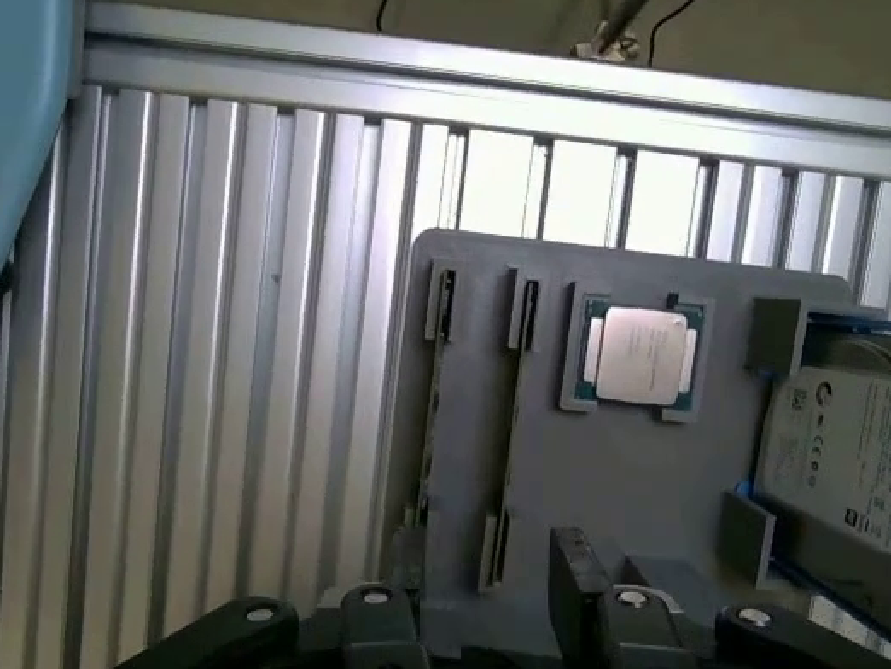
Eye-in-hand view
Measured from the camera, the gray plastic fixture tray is 314 millimetres away.
